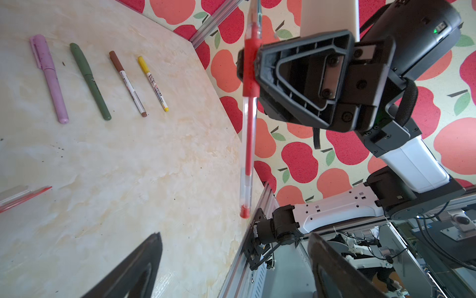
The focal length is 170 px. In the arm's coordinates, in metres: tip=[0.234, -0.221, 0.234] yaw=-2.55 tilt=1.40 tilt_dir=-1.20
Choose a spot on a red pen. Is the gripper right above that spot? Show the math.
Red pen: at (253, 41)
Going straight down, the gripper lands at: (77, 293)
Error right in the picture ≈ -0.054 m (measured in the arm's xy plane; from this camera angle, the point appears right of the landing spot)
Error up in the picture ≈ 0.068 m
Picture right, in the arm's axes = (cos(yaw), sin(yaw)) = (cos(-2.55), sin(-2.55)) = (-0.830, -0.558)
Picture up, in the arm's axes = (-sin(yaw), cos(yaw)) = (0.558, -0.830)
Move = error right × picture right + error up × picture up = -0.054 × (-0.830, -0.558) + 0.068 × (0.558, -0.830) = (0.083, -0.026) m
New position = tip + move = (0.234, -0.221) + (0.083, -0.026) = (0.317, -0.247) m
Length of the move = √(0.083² + (-0.026)²) = 0.087 m
Lined up (within 0.02 m)? 0.087 ≥ 0.02, so no
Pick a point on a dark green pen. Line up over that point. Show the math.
Dark green pen: at (80, 58)
Going straight down, the gripper lands at: (77, 293)
Error right in the picture ≈ -0.174 m
Error up in the picture ≈ 0.279 m
Picture right, in the arm's axes = (cos(yaw), sin(yaw)) = (cos(-2.55), sin(-2.55)) = (-0.830, -0.558)
Picture up, in the arm's axes = (-sin(yaw), cos(yaw)) = (0.558, -0.830)
Move = error right × picture right + error up × picture up = -0.174 × (-0.830, -0.558) + 0.279 × (0.558, -0.830) = (0.300, -0.134) m
New position = tip + move = (0.234, -0.221) + (0.300, -0.134) = (0.534, -0.355) m
Length of the move = √(0.300² + (-0.134)²) = 0.329 m
Lined up before moving (within 0.02 m)? 0.329 ≥ 0.02, so no
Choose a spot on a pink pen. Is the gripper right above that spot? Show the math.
Pink pen: at (38, 44)
Going straight down, the gripper lands at: (77, 293)
Error right in the picture ≈ -0.211 m
Error up in the picture ≈ 0.248 m
Picture right, in the arm's axes = (cos(yaw), sin(yaw)) = (cos(-2.55), sin(-2.55)) = (-0.830, -0.558)
Picture up, in the arm's axes = (-sin(yaw), cos(yaw)) = (0.558, -0.830)
Move = error right × picture right + error up × picture up = -0.211 × (-0.830, -0.558) + 0.248 × (0.558, -0.830) = (0.314, -0.088) m
New position = tip + move = (0.234, -0.221) + (0.314, -0.088) = (0.548, -0.309) m
Length of the move = √(0.314² + (-0.088)²) = 0.326 m
Lined up (within 0.02 m)? 0.326 ≥ 0.02, so no
